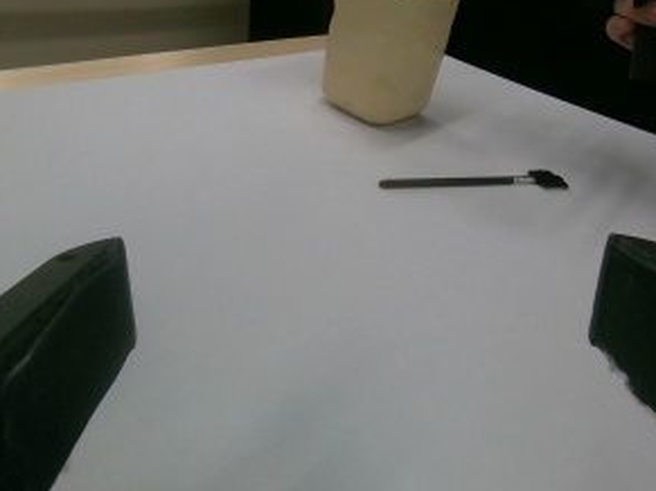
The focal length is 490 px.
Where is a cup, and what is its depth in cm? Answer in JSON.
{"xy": [391, 23], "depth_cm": 37.2}
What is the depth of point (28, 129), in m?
0.331
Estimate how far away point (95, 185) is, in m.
0.290
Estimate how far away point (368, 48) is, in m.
0.390
